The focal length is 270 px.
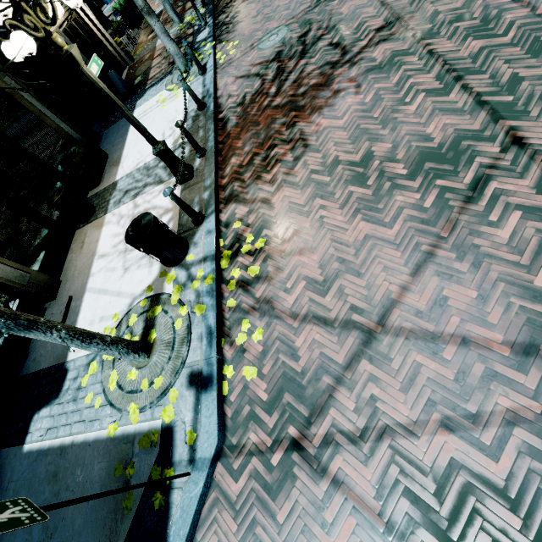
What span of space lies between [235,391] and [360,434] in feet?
5.11

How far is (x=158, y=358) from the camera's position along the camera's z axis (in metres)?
4.09

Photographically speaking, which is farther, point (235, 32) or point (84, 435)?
point (235, 32)

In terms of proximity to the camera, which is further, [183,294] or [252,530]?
[183,294]

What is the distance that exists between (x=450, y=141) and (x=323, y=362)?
3431 mm

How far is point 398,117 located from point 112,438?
21.2 feet

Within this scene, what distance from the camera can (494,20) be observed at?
4281 mm

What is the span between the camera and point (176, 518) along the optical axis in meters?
2.99

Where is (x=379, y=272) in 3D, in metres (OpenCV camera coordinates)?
(1.34, 0.02, 3.34)

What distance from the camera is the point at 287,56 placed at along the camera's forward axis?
6723 millimetres

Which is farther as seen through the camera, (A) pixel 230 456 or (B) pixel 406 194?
(B) pixel 406 194

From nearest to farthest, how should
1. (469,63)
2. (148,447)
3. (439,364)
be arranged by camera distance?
(439,364) → (148,447) → (469,63)

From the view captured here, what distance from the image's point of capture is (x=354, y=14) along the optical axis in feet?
20.3

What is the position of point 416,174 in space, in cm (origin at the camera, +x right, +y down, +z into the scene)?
(199, -133, 371)

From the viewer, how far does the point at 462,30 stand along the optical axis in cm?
448

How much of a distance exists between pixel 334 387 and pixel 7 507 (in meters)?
2.76

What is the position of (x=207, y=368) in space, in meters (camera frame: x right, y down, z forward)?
(-0.86, 1.32, 3.65)

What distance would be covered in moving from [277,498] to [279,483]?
12 cm

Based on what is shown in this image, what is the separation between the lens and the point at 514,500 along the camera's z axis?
82.6 inches

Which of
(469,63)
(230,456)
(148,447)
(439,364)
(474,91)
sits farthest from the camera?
(469,63)

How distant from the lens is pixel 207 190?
215 inches

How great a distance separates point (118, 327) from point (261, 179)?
3.73 meters

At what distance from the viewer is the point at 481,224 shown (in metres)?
3.06
